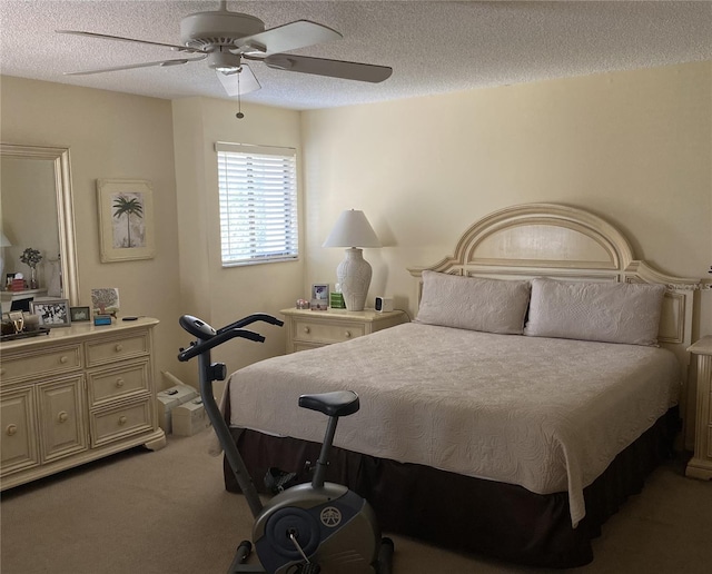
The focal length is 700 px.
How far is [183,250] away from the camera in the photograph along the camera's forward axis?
5.21 metres

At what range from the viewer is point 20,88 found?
4.17 metres

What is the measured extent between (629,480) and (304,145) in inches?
145

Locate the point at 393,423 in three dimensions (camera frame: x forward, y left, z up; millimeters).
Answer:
(3105, -166, -607)

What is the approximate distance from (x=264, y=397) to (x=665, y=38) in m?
2.67

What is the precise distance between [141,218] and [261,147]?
3.74ft

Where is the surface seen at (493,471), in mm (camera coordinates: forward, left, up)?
(2832, -558, -747)

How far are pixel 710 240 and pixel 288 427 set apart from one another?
270 centimetres

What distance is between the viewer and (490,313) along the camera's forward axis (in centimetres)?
459

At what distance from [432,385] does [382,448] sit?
15.0 inches

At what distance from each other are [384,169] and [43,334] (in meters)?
2.75

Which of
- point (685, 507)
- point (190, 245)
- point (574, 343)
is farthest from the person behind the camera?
point (190, 245)

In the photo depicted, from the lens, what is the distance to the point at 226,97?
16.6 feet

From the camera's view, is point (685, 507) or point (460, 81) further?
point (460, 81)

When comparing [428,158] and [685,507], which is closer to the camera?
[685,507]

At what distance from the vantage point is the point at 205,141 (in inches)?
198

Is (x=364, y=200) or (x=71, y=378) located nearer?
(x=71, y=378)

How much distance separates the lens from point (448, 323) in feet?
15.7

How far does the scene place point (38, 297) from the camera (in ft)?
14.0

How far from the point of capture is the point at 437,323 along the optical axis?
190 inches

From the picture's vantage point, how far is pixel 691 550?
9.95ft

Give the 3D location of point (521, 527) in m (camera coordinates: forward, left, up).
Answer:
(2.82, -0.67, -0.97)

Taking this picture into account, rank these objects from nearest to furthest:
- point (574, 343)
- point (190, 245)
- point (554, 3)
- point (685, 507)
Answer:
point (554, 3) → point (685, 507) → point (574, 343) → point (190, 245)
